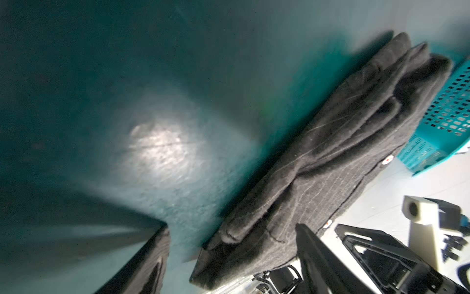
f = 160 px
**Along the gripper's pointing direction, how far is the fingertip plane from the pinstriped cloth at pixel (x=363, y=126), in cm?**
That'd be 4.0 centimeters.

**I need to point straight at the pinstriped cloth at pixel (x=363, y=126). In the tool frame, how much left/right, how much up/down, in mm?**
Go 87 millimeters to the right and 50 millimeters up.

